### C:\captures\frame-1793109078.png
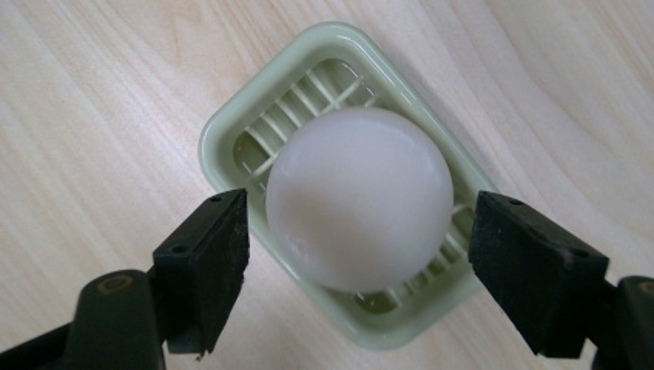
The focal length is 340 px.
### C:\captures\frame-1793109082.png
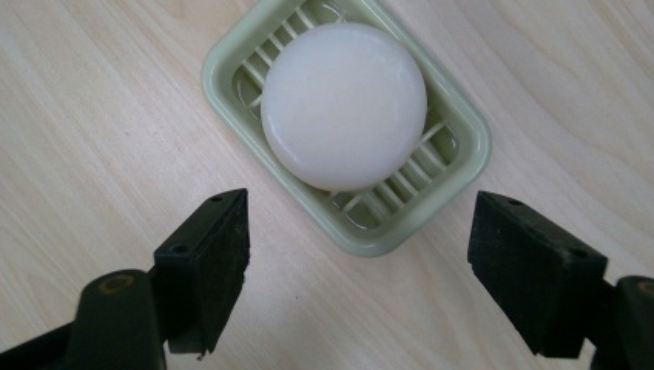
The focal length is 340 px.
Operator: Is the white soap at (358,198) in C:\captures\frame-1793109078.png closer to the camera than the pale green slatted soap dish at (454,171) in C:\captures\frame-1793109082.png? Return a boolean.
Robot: True
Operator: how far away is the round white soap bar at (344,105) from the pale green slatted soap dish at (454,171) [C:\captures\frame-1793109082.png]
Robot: 6.0 centimetres
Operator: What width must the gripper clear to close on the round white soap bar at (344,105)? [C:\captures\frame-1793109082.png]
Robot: 6.3 centimetres
